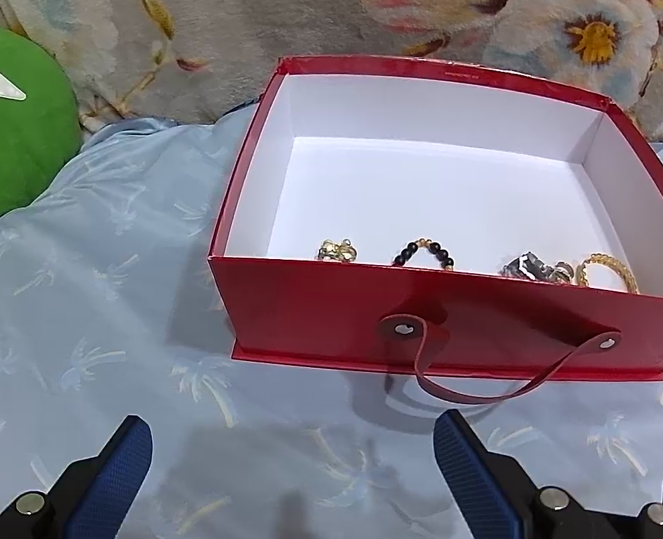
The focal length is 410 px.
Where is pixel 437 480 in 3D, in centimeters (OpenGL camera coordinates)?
(5.9, -11.0, -19.4)

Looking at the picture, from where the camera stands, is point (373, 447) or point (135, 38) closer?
point (373, 447)

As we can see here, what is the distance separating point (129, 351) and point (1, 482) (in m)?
0.129

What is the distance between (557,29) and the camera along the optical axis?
1.125 ft

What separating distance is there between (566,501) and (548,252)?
0.282m

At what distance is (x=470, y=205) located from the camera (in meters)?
0.340

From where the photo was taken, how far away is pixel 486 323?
0.662 ft

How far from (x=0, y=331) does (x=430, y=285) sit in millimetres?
321

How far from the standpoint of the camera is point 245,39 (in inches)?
15.74

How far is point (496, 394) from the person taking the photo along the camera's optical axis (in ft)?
0.764

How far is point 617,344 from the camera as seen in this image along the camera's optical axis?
0.675 ft

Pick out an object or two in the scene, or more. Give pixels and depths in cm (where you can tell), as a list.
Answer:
- red box (458, 317): 20.0 cm
- black bead bracelet (424, 254)
- strap handle (483, 398)
- gold chain (609, 271)

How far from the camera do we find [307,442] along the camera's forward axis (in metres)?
0.210

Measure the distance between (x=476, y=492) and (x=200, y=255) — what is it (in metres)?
0.281

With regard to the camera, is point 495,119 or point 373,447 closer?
point 373,447

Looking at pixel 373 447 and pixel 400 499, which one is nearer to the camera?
pixel 400 499

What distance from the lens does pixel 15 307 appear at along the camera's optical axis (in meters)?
0.272

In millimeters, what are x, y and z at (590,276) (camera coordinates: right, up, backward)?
(215, -2, -293)
